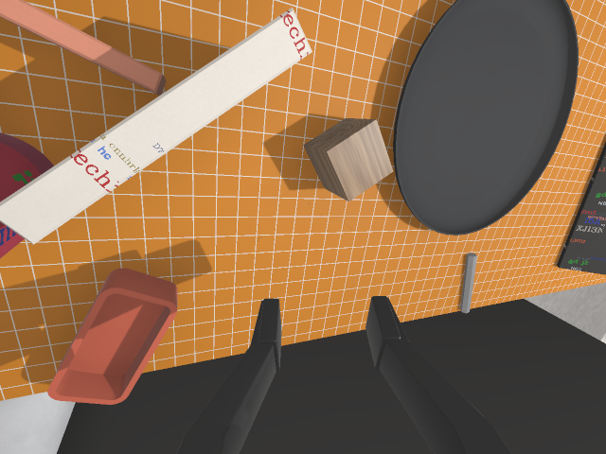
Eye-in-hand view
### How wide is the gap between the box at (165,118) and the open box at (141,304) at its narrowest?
5 cm

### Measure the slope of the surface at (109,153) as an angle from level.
0 degrees

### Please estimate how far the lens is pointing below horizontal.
59 degrees

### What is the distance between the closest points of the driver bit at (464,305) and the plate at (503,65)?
3 cm

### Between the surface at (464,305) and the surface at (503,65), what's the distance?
22 cm

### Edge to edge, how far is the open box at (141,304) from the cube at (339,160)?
11 cm

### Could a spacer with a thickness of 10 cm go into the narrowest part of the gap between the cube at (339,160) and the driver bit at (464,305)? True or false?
true

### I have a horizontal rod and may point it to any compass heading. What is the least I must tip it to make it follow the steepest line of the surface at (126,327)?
0 degrees

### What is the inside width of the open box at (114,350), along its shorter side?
3 cm

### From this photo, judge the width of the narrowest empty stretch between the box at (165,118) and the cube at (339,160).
4 cm

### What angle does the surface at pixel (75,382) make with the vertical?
0 degrees

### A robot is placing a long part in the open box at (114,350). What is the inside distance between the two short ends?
7 cm

